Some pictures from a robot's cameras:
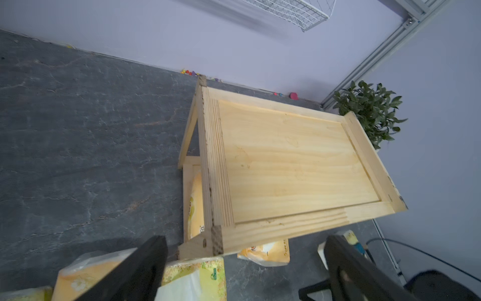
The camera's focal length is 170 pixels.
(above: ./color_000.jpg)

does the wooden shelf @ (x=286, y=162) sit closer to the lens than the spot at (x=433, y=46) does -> Yes
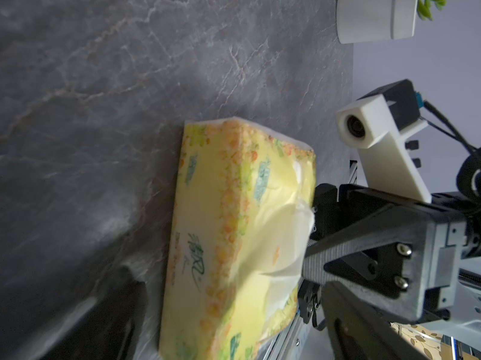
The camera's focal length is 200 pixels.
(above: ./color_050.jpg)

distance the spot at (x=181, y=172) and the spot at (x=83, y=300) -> 0.065 m
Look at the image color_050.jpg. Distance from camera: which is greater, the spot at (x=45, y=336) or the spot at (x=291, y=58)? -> The spot at (x=291, y=58)
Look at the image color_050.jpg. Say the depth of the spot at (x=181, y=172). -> 0.104 m
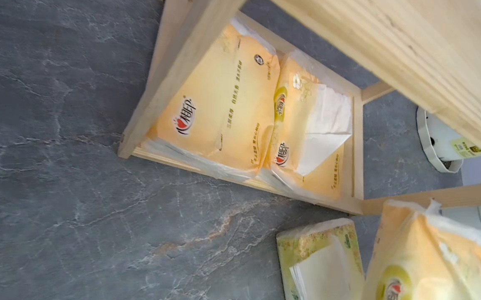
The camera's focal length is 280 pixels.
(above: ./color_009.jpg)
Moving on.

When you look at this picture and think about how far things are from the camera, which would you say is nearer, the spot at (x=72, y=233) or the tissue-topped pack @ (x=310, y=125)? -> The spot at (x=72, y=233)
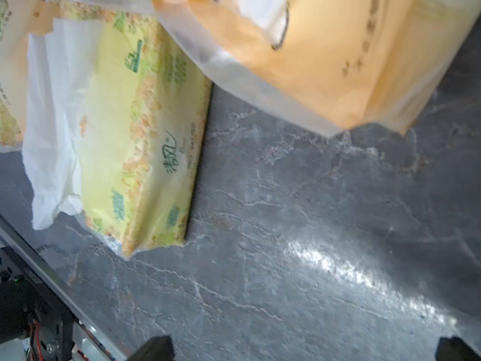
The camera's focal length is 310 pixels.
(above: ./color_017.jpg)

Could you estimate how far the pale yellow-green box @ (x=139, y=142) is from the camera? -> 0.171 m
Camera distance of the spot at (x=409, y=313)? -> 0.118 m
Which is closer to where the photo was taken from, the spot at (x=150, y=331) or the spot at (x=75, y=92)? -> The spot at (x=75, y=92)
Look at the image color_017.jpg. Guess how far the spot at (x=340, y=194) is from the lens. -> 0.136 m
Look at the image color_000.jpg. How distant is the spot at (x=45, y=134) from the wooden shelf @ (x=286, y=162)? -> 0.422 m
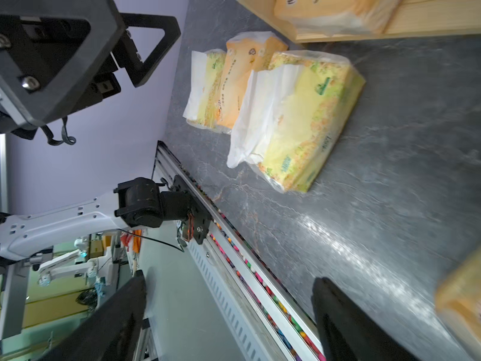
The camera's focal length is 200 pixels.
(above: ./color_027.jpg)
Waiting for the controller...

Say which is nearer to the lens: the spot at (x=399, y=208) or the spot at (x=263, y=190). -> The spot at (x=399, y=208)
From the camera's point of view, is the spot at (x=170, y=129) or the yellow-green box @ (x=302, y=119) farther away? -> The spot at (x=170, y=129)
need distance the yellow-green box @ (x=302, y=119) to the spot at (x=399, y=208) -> 0.108 m
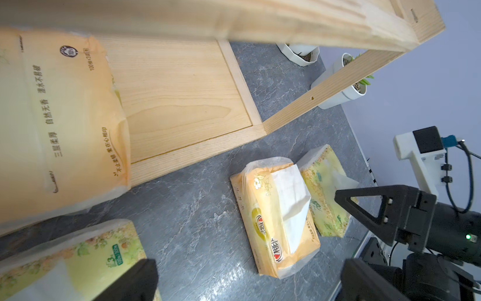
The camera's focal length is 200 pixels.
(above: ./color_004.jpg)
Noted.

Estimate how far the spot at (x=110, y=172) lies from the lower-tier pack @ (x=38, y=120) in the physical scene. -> 0.054 m
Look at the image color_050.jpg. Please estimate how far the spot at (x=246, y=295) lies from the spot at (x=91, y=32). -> 0.117 m
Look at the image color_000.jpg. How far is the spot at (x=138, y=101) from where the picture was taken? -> 0.407 m
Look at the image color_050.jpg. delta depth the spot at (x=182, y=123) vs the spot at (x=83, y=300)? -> 0.028 m
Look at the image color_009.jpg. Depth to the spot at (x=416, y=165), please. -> 0.500 m
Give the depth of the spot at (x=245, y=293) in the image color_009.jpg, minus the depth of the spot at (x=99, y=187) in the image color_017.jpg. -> 0.083 m
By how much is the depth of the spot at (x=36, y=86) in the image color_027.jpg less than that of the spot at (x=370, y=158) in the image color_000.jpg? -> 0.181 m
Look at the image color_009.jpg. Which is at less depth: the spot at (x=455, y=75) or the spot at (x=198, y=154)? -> The spot at (x=455, y=75)
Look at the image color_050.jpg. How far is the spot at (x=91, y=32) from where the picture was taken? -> 0.072 m
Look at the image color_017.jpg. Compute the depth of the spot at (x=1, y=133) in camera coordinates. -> 0.323 m
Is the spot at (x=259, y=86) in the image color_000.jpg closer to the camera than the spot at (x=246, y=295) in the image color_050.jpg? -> No
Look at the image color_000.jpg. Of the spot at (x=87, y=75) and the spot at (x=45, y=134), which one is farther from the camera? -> The spot at (x=87, y=75)
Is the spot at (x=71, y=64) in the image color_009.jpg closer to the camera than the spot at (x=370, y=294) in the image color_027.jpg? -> No
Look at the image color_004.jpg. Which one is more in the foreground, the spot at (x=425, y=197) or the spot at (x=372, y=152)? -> The spot at (x=425, y=197)
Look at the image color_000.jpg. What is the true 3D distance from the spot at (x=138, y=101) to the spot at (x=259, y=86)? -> 0.426 m
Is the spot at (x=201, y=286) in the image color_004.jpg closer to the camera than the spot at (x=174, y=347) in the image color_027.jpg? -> Yes
